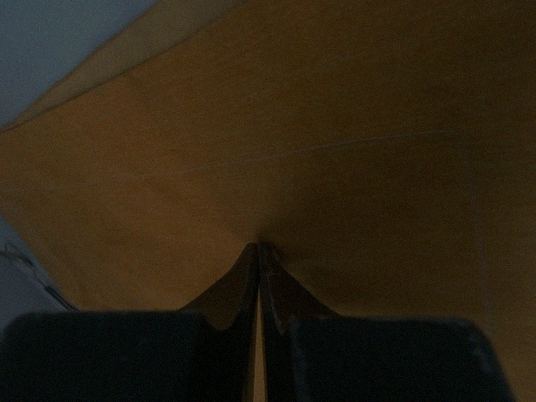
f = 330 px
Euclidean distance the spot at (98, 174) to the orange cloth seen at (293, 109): 5.6 inches
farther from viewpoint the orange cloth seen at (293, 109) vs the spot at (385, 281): the spot at (385, 281)
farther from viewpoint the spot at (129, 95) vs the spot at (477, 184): the spot at (129, 95)
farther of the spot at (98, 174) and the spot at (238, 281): the spot at (98, 174)
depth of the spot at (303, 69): 3.4 inches
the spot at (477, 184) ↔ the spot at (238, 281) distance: 2.7 inches
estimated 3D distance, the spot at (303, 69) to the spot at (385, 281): 3.1 inches
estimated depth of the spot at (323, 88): 3.4 inches
